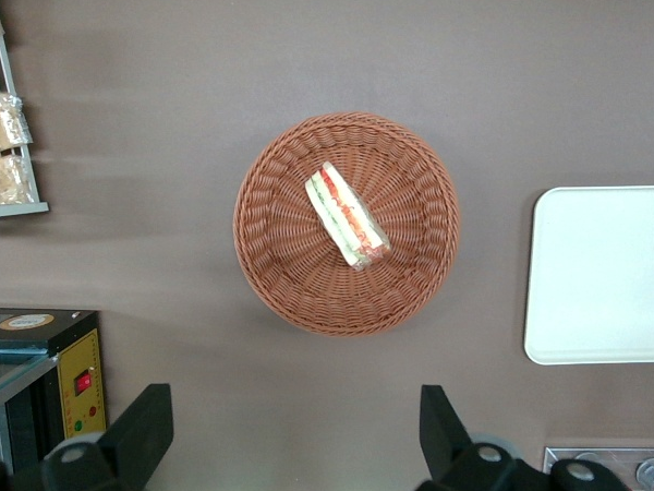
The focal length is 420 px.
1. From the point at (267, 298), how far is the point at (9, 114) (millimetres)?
They're about 400 mm apart.
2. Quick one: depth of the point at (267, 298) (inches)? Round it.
Its depth is about 22 in.
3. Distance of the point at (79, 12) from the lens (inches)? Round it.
It's about 22 in away.
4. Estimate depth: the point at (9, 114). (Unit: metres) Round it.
Estimated at 0.54 m.
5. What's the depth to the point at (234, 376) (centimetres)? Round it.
It's roughly 64 cm from the lens.
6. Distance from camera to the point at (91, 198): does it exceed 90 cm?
No.
